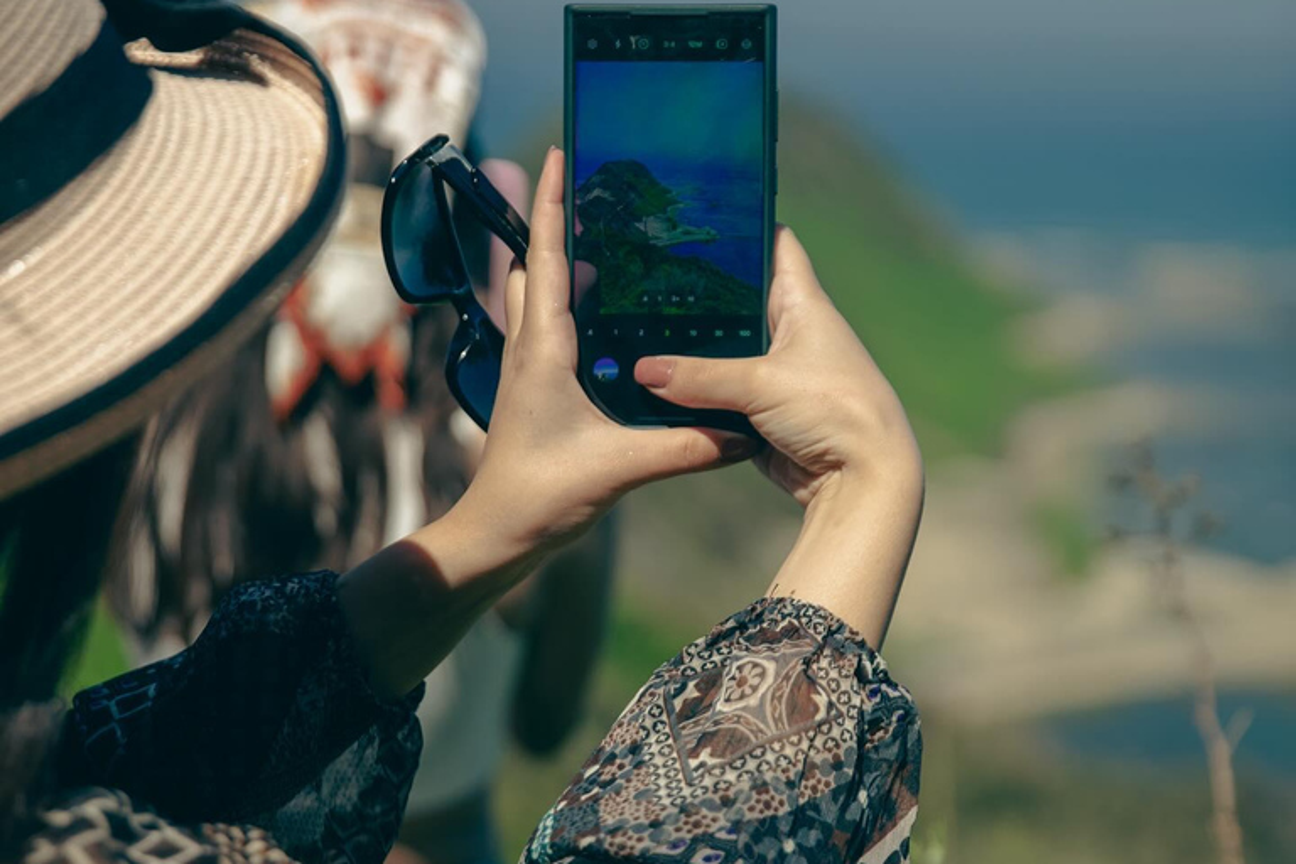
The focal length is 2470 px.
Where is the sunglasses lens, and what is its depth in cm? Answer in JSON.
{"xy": [422, 240], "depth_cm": 96.4}
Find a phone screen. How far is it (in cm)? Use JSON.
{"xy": [669, 193], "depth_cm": 93.6}
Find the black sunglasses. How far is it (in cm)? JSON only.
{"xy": [444, 260], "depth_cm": 97.0}
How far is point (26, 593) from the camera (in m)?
0.81
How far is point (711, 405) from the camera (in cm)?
91.1
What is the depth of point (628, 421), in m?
0.93
